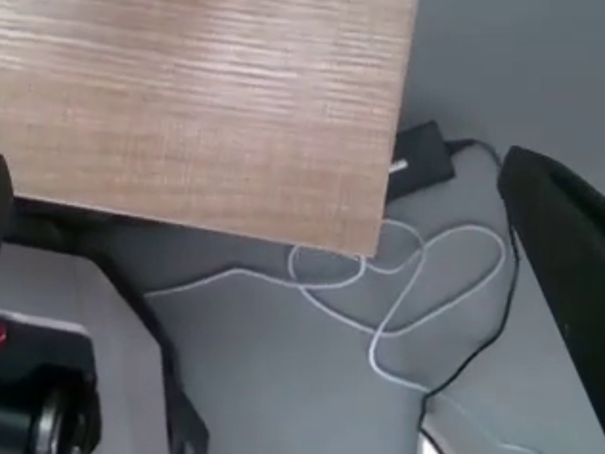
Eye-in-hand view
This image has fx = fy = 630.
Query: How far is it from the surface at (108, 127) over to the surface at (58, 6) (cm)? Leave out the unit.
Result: 6.5
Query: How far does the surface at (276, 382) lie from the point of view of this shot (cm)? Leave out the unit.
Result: 100.6
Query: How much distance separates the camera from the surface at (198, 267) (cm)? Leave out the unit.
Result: 98.7
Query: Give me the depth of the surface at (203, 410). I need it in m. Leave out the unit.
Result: 0.999
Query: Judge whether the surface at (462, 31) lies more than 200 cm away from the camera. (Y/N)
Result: N
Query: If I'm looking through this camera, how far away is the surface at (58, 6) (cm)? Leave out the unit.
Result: 28.8
